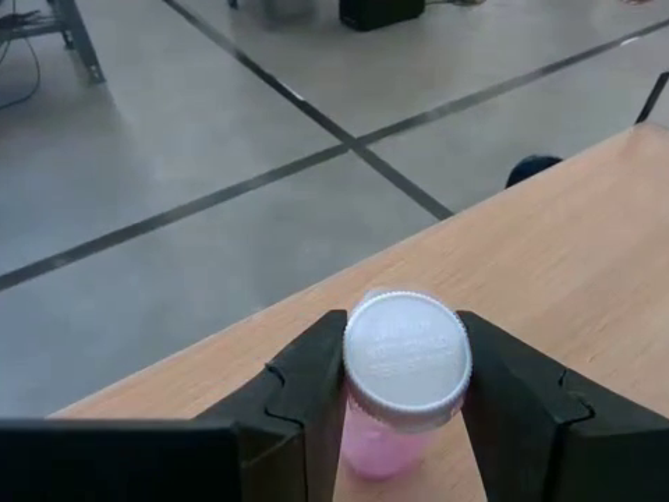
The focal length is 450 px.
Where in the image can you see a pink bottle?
(392,439)

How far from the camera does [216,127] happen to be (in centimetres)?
210.6

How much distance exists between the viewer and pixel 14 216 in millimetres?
1706

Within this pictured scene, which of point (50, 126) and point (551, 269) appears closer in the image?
point (551, 269)

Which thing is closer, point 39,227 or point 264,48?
point 39,227

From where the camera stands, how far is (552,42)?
2774 millimetres

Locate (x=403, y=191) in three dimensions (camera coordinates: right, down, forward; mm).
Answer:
(269, -229, 1741)

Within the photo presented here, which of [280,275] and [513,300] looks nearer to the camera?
[513,300]

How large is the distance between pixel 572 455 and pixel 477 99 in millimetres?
2444

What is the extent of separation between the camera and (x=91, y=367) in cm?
124.8

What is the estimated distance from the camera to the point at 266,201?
1.723 m

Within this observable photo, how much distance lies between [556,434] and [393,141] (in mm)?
2018

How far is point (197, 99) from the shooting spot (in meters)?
2.297

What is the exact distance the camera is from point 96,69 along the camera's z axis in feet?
7.927

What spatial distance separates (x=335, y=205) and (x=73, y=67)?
1835 mm

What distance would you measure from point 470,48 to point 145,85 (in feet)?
6.175

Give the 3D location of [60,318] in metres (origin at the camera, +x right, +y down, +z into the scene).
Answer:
(-0.802, 0.199, 1.376)

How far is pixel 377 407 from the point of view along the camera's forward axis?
86 mm
